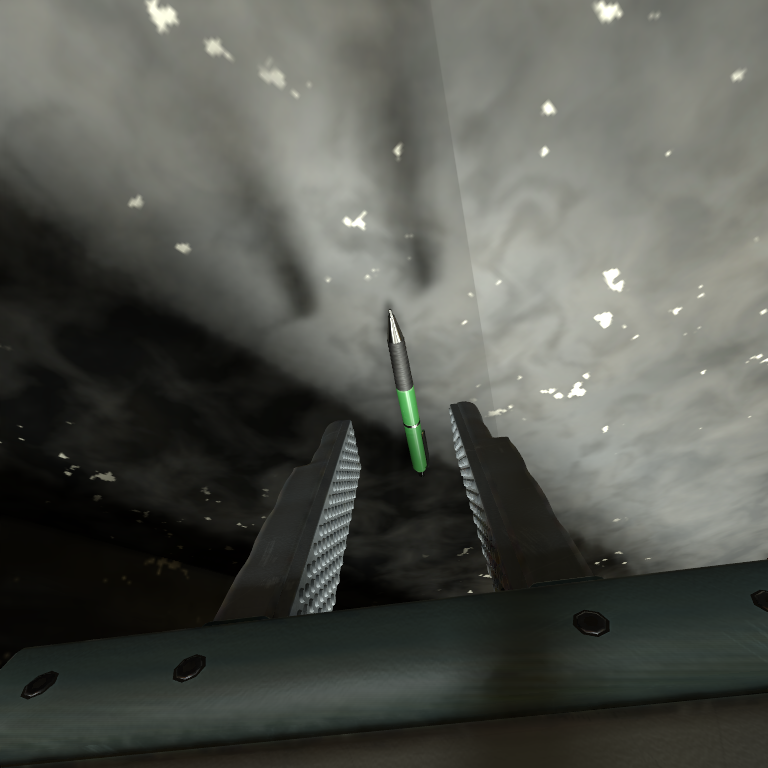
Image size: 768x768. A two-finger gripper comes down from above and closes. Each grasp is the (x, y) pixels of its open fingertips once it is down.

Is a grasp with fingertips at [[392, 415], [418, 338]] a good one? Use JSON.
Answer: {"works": false, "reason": "slips"}

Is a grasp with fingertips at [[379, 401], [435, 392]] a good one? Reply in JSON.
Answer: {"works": true}

